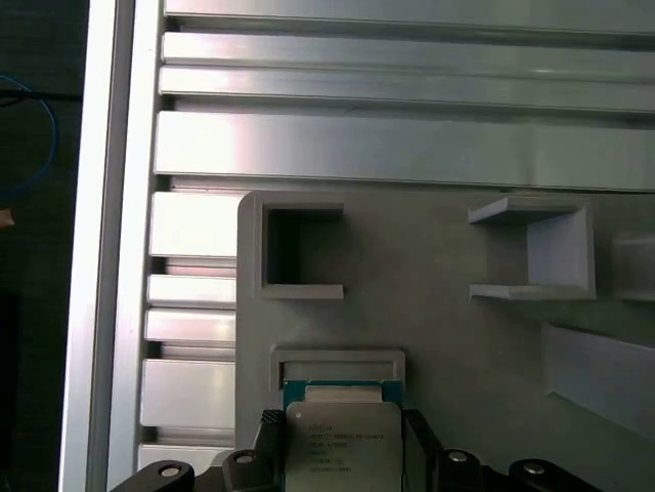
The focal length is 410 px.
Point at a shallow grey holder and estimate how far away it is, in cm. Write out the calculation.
Pixel: (556, 222)
Edge pixels: (531, 196), (532, 299)
Size in pixels = sqrt((532 - 531)^2 + (299 - 196)^2) = 103 px
Real size ≈ 3.8 cm
Depth = focal length * real size / size in pixels = 410 * 3.8 / 103 = 15.1 cm
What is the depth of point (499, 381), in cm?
18.4
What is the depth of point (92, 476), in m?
0.186
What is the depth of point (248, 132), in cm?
19.5
